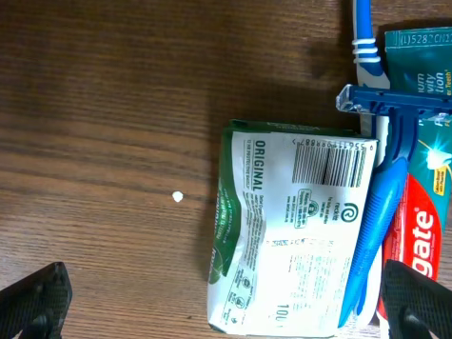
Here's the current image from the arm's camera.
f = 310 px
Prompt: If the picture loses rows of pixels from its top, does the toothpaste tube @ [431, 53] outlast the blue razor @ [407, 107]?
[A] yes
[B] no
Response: B

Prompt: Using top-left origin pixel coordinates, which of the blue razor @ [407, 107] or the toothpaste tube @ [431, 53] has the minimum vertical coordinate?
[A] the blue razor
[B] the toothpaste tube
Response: B

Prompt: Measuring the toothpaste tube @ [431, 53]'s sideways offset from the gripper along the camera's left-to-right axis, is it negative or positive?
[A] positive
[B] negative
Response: A

